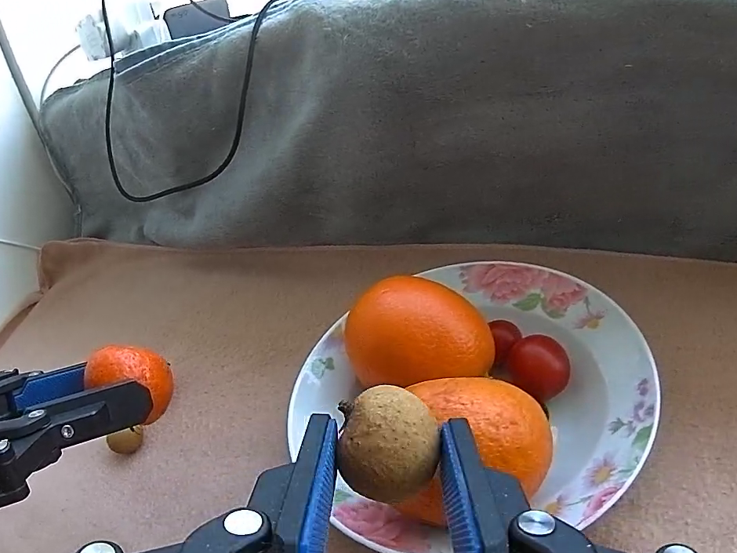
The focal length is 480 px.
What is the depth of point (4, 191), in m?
0.416
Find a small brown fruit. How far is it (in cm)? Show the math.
Pixel: (390, 438)
Endpoints: (386, 502), (391, 386)
Size in the image = √((391 - 386)² + (502 - 386)²) = 116 px
True size ≈ 2.9 cm
Distance from the camera = focal length × true size / size in the image = 480 × 2.9 / 116 = 12.0 cm
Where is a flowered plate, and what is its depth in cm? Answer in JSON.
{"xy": [604, 420], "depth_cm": 20.1}
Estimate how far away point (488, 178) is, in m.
0.281
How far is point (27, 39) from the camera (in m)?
0.384
